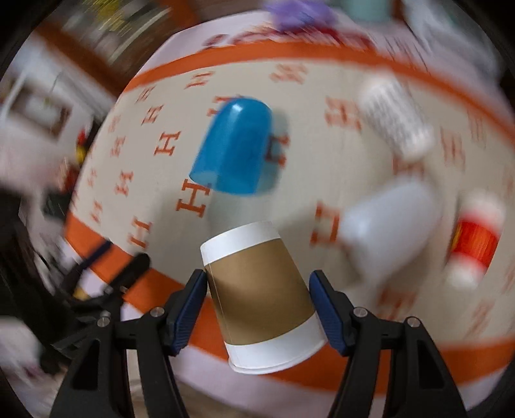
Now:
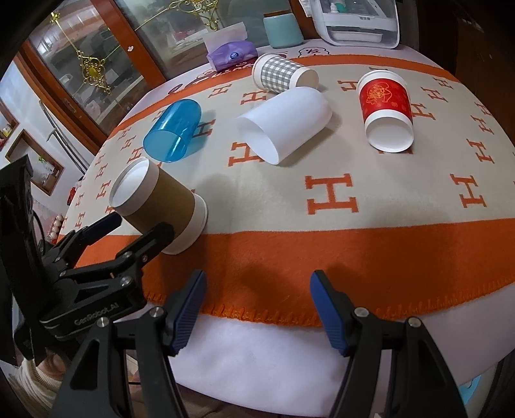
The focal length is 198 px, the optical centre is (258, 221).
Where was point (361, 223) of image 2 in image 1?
hidden
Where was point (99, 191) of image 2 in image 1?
[118, 181]
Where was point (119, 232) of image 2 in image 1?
[160, 269]
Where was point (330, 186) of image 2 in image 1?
[396, 306]
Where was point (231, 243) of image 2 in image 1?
hidden
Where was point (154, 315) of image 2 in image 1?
on the gripper
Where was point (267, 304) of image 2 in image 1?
[318, 380]
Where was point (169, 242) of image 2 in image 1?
moved
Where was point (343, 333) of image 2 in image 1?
on the gripper
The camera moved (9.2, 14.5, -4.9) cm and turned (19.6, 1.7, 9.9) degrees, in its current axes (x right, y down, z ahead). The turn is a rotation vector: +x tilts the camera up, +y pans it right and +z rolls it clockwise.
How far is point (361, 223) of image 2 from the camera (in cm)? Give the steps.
Match in image 1: hidden, so can't triangulate
Depth ≈ 15.0 cm
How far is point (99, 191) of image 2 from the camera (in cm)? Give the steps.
Match in image 1: (118, 181)
Lens distortion: too large to triangulate
Depth ≈ 34.3 cm
